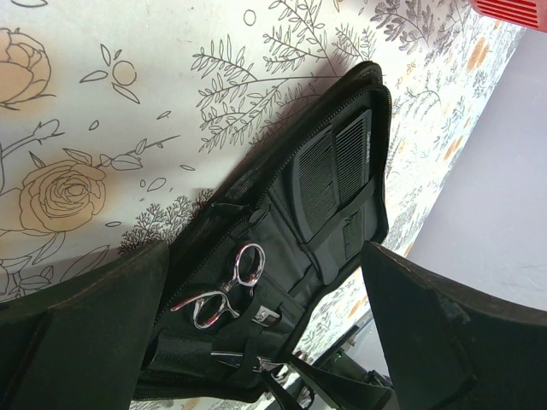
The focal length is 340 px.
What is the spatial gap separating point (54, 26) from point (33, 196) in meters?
0.048

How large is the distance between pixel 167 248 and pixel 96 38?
3.48 inches

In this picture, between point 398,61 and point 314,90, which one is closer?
point 314,90

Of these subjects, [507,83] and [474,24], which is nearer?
[474,24]

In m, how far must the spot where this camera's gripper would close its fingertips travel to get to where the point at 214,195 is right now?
0.036

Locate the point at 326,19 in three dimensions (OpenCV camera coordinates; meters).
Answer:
(0.029, -0.092, 0.162)

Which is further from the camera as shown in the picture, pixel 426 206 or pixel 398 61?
pixel 426 206

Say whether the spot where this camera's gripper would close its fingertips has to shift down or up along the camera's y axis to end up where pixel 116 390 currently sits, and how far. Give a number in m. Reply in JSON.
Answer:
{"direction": "down", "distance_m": 0.038}

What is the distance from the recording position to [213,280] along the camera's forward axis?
0.179 meters

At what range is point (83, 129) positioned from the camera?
102mm

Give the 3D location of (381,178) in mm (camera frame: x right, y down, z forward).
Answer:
(83, -21, 242)

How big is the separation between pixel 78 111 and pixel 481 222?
73.9cm

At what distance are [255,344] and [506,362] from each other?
8.93 inches

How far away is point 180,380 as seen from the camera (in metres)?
0.205

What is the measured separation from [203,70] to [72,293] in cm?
8.7

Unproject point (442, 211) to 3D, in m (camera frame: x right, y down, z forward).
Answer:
(0.367, 0.007, 0.697)

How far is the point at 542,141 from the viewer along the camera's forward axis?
1.887 feet

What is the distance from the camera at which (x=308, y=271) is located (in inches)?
11.04

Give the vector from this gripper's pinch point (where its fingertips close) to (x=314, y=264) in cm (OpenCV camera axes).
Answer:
(4.0, 2.8, 12.5)

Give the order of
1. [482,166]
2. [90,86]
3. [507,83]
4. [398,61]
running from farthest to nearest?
[482,166] > [507,83] > [398,61] > [90,86]

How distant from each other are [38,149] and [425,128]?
1.244ft

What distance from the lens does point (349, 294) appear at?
0.488 m

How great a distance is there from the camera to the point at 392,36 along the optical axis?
0.219 m

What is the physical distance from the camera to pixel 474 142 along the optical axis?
2.088 feet

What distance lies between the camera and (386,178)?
0.357 m

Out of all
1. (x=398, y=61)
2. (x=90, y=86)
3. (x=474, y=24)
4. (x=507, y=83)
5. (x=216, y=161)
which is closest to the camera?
(x=90, y=86)

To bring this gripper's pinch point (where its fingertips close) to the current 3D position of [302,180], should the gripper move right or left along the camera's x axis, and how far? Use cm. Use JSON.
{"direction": "right", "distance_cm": 2.0}
